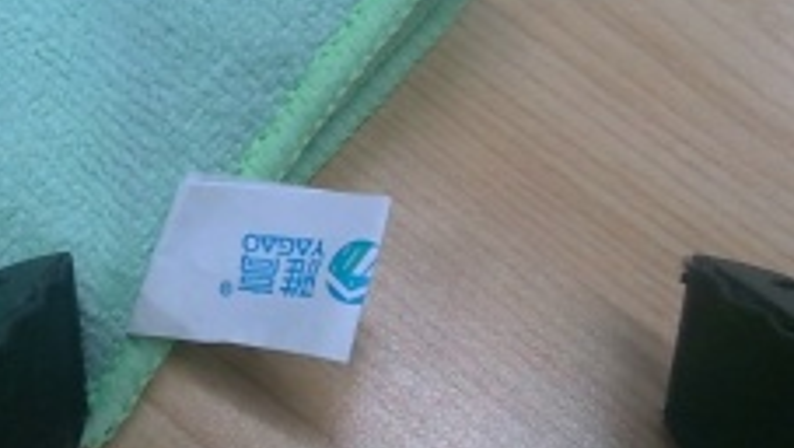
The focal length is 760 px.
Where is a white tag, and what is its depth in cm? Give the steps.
Position in the image: (267, 246)
Edges: (249, 345), (271, 182)
Span in the image = √((271 − 249)² + (345 − 182)²) = 164 px
True span ≈ 1.9 cm
Depth = focal length × true span ÷ span in the image = 760 × 1.9 ÷ 164 = 8.8 cm
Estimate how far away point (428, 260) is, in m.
0.112
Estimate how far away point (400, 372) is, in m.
0.105
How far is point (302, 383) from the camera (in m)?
0.104
